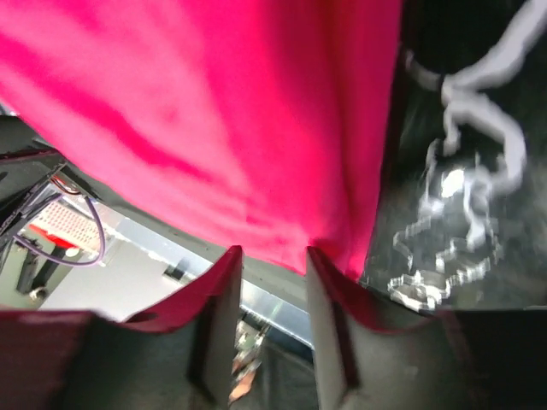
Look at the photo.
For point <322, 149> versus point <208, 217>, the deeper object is point <208, 217>.
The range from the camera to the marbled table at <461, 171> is 8.1 centimeters.
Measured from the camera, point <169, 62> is 8.6 centimeters away.
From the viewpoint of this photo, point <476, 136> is 7.0 centimeters away.
